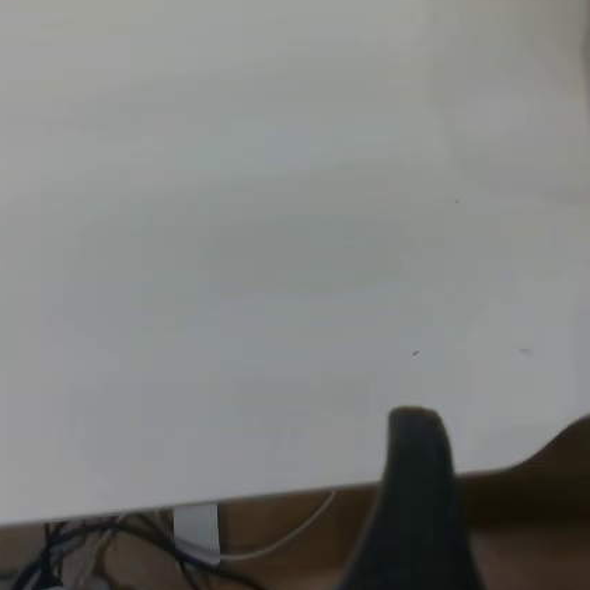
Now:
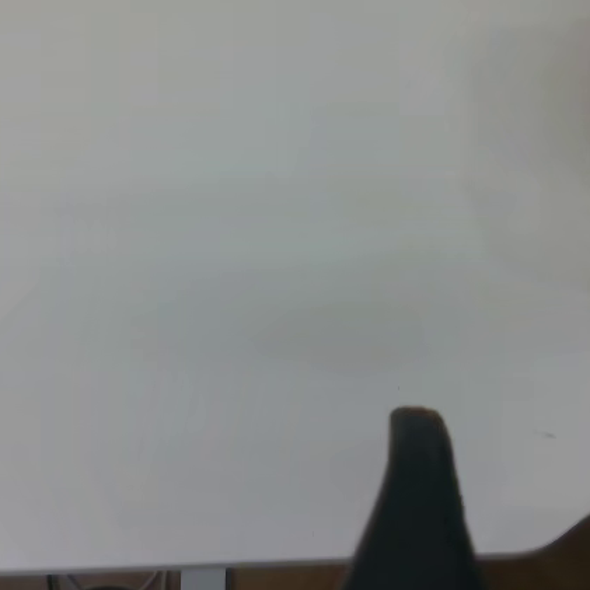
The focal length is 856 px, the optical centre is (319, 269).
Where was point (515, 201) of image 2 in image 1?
[483, 108]
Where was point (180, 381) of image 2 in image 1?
[148, 321]
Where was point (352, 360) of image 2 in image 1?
[324, 287]
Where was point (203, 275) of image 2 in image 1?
[164, 208]
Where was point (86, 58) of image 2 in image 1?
out of view
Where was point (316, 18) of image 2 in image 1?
out of view
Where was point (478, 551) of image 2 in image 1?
[460, 469]
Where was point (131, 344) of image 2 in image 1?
[94, 285]
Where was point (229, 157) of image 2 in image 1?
[180, 79]
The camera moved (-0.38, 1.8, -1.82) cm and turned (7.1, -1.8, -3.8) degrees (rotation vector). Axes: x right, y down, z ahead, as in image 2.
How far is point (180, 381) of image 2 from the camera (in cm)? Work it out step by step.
Match in image 1: (148, 321)
Lens distortion: small
Without the rotation = (148, 321) rotated by (-7.1, 1.8, 3.8) degrees = (167, 417)
Shift in y = 417 - 381 = 36 px
Pixels from centre = 417 - 269 = 148 px
Depth = (focal length * move down - pixels from centre * move ahead) / shift = (856 * 1.8 - 148 * (-1.82)) / 36 = (1540.8 - (-269.36)) / 36 = 1810.16 / 36 = 50.3 cm
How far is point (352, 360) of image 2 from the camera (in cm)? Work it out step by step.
Match in image 1: (324, 287)
Lens distortion: small
Without the rotation = (324, 287) rotated by (-7.1, 1.8, 3.8) degrees = (346, 395)
Shift in y = 395 - 360 = 35 px
Pixels from centre = 395 - 269 = 126 px
Depth = (focal length * move down - pixels from centre * move ahead) / shift = (856 * 1.8 - 126 * (-1.82)) / 35 = (1540.8 - (-229.32)) / 35 = 1770.12 / 35 = 50.6 cm
